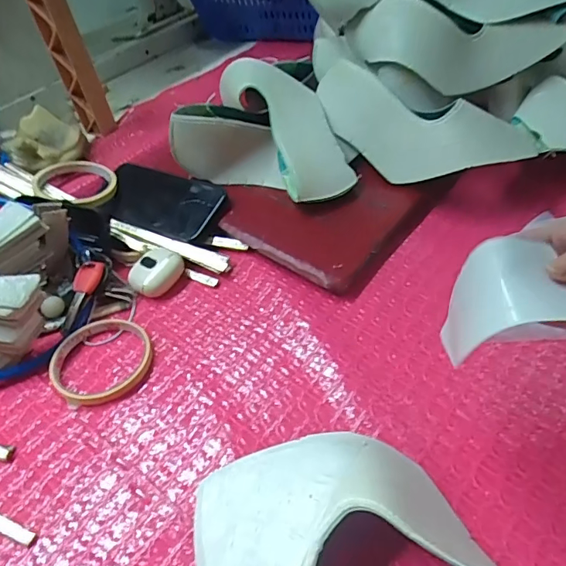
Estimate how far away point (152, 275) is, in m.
0.464
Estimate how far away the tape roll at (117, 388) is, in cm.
41.6
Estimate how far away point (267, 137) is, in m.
0.503
